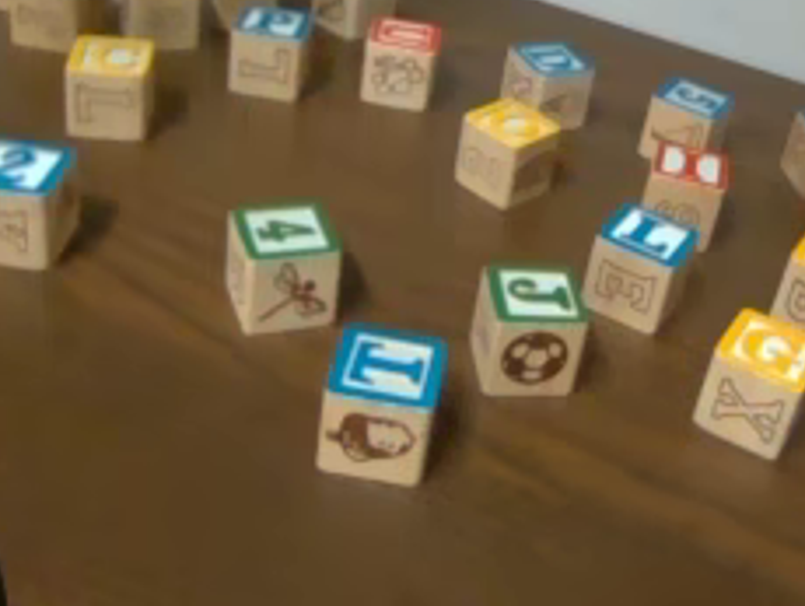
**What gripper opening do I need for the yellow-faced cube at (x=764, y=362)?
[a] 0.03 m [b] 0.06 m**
[a] 0.03 m

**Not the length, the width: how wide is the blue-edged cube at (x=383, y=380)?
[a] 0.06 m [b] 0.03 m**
[b] 0.03 m

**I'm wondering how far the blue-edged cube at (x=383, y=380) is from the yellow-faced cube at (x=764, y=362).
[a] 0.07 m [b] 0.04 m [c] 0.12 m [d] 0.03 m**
[c] 0.12 m

